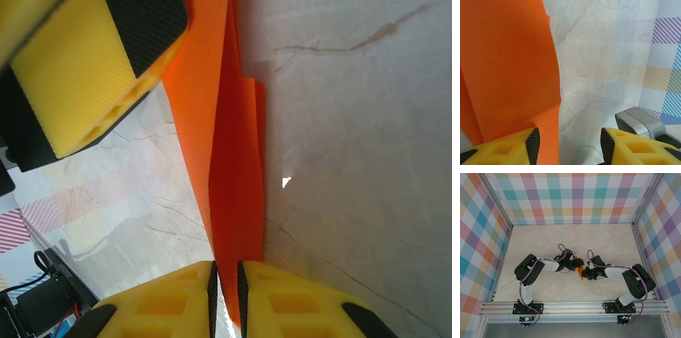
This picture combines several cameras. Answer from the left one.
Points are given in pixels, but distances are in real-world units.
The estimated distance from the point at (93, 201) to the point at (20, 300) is eleven inches.
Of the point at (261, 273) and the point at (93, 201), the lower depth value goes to the point at (261, 273).
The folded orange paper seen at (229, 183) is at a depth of three inches.
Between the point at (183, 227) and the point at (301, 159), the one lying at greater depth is the point at (183, 227).
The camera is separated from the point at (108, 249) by nine inches.
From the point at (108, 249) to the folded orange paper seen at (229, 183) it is seven inches.
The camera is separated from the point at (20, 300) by fourteen inches.
